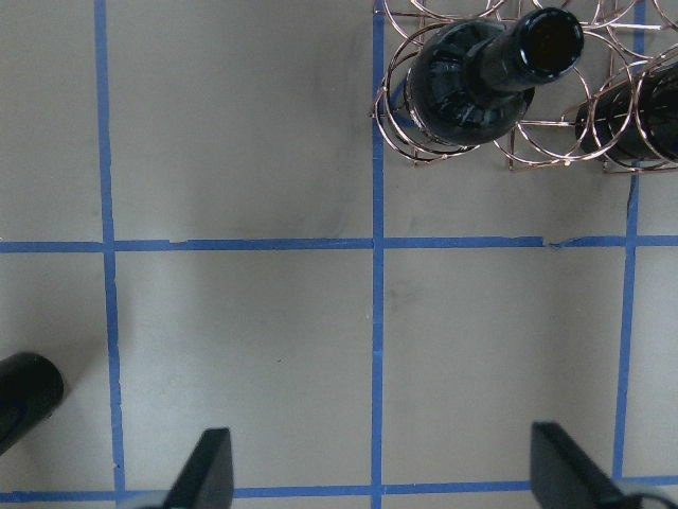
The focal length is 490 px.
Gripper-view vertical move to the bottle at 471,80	up
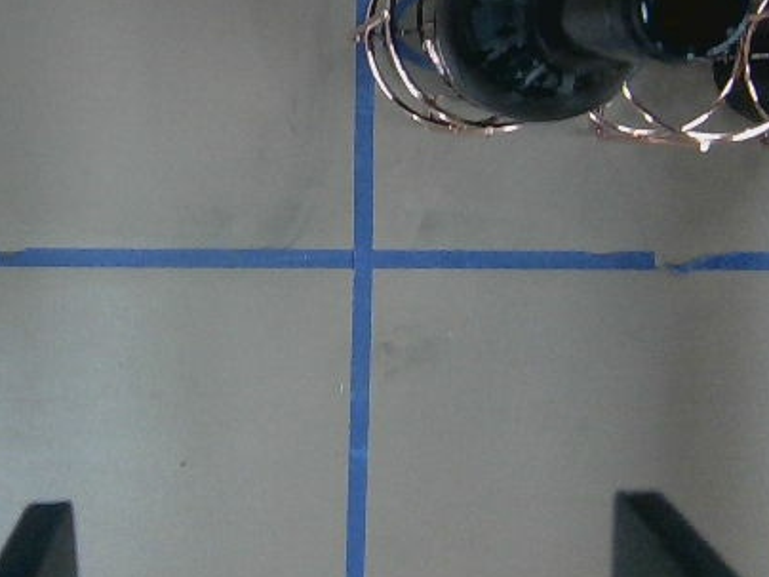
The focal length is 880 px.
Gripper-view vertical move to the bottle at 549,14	up
